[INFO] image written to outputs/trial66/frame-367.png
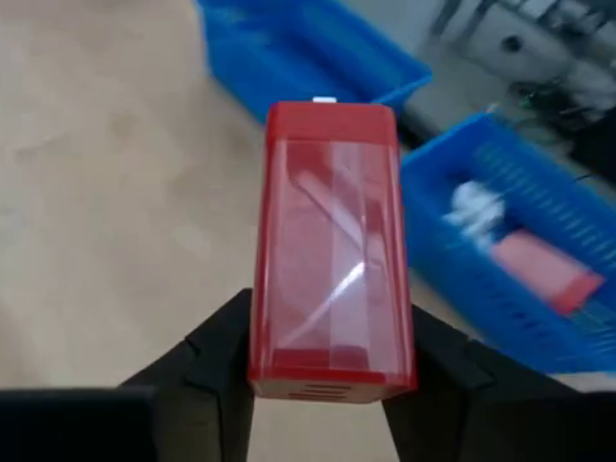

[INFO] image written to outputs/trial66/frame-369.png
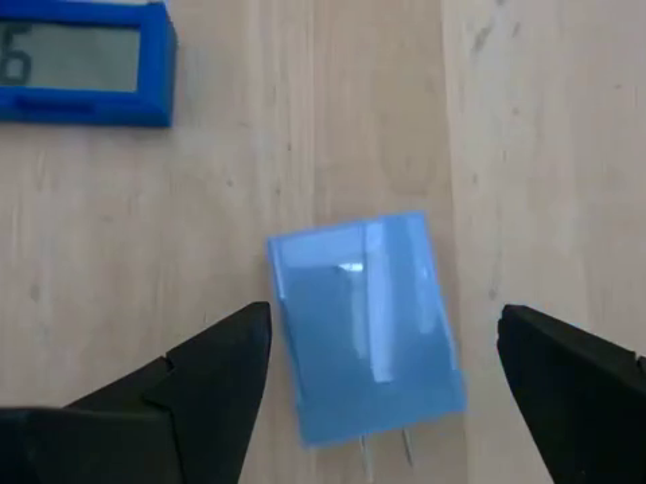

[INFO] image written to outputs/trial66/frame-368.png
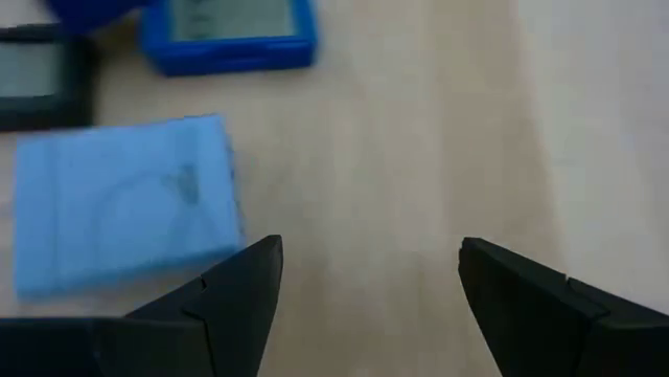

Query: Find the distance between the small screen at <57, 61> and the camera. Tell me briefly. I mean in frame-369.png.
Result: I'd estimate 12.8 cm.
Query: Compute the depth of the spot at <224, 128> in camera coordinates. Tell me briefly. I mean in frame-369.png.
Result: 14.0 cm.
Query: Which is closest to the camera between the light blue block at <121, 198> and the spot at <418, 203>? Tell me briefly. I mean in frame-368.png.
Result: the light blue block at <121, 198>
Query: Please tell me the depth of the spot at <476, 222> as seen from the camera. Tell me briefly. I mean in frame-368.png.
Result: Roughly 13.0 cm.
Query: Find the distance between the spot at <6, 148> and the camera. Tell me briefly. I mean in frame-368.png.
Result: 11.6 cm or so.
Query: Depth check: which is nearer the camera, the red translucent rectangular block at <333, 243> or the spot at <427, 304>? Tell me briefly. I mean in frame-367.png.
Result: Should be the red translucent rectangular block at <333, 243>.
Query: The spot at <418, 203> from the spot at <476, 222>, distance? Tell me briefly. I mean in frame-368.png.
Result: About 2.4 cm, straight-line.
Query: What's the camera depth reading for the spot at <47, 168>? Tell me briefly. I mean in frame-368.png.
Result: I'd say 9.5 cm.
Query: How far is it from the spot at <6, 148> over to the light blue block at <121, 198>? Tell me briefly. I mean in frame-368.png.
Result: That's roughly 6.0 cm.
